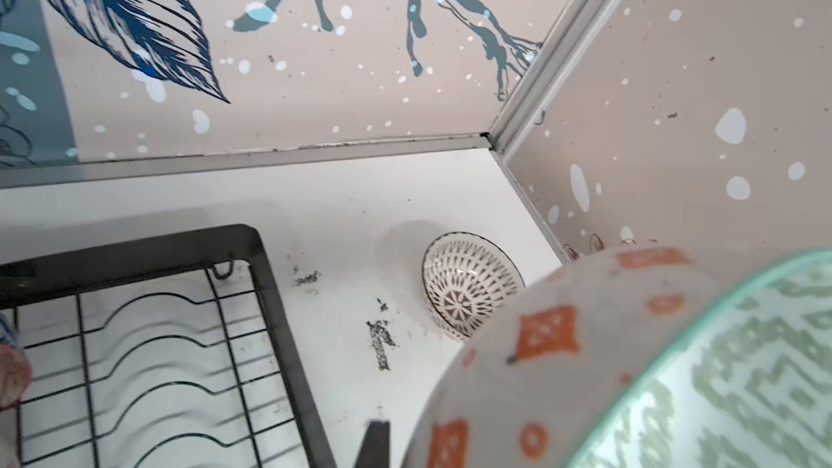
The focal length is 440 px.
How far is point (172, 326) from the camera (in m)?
0.344
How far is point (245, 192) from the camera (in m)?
0.474
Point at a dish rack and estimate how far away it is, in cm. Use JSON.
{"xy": [164, 428], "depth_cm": 31.3}
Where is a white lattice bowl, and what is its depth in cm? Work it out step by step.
Location: (473, 278)
Edge pixels: (431, 308), (497, 247)
Apparent size = √((497 - 431)² + (308 - 247)²) = 90 px
True size ≈ 9.5 cm
Depth = focal length · true size / apparent size = 440 · 9.5 / 90 = 46.4 cm
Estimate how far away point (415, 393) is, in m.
0.404
